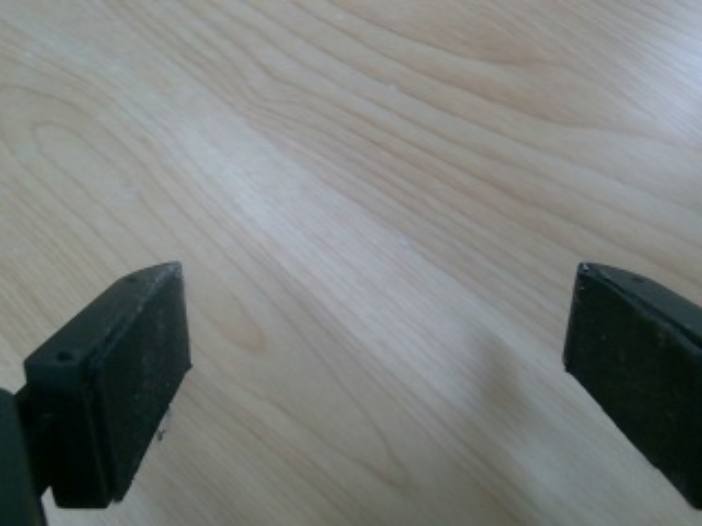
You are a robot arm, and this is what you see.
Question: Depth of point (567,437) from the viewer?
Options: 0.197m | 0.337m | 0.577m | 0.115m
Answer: 0.115m

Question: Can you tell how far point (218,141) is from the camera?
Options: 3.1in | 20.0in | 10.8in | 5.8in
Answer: 5.8in

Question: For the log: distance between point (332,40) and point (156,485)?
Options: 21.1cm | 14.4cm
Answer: 14.4cm

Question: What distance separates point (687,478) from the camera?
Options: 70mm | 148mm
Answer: 70mm

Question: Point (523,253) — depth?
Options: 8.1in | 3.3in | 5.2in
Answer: 5.2in

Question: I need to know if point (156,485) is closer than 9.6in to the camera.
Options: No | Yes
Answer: Yes

